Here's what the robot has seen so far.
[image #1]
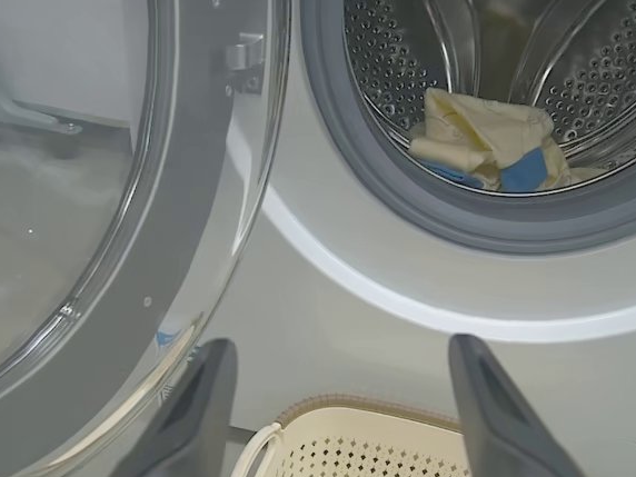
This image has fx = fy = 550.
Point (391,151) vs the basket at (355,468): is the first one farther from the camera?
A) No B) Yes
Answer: A
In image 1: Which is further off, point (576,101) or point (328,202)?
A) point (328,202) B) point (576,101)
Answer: B
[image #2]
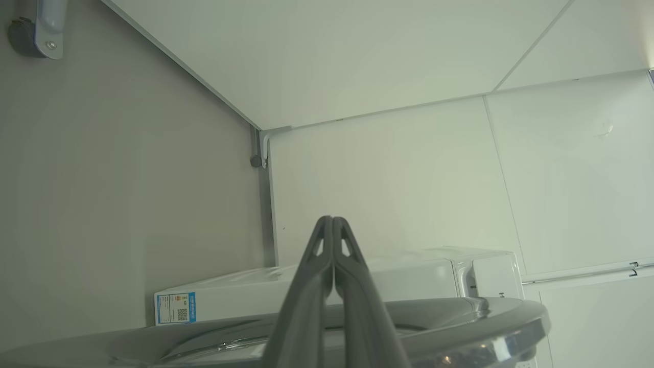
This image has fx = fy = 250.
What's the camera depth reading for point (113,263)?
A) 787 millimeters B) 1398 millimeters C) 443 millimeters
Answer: C
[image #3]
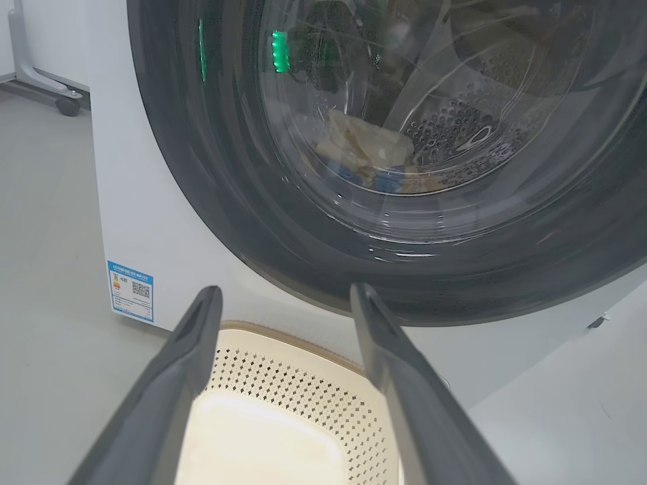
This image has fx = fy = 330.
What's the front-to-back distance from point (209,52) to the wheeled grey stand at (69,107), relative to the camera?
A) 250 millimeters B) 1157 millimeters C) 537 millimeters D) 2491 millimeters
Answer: C
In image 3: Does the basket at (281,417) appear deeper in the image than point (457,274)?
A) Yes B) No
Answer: A
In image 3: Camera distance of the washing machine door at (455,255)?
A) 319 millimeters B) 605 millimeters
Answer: A
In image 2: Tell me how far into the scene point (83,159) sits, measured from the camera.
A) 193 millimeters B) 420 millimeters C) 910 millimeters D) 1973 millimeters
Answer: B
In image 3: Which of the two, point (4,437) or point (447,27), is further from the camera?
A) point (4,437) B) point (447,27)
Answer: A
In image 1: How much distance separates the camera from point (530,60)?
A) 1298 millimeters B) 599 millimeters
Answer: B
